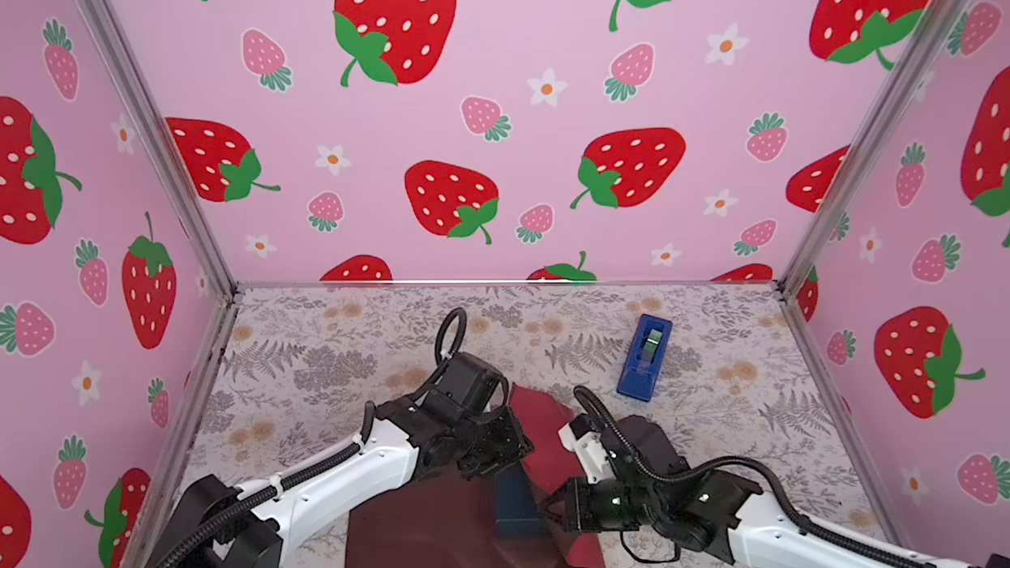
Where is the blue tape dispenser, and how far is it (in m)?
(640, 370), 1.020 m
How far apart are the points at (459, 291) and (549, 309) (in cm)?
19.1
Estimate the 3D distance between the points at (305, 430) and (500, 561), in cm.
39.9
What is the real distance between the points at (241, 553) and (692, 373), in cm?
88.2
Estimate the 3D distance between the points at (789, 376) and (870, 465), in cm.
19.7
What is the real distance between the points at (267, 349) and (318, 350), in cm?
9.7
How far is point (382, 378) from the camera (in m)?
1.094
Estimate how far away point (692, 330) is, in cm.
117.0
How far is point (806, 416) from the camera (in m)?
1.043
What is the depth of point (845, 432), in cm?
107.6
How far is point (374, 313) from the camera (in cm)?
119.1
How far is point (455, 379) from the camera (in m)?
0.676
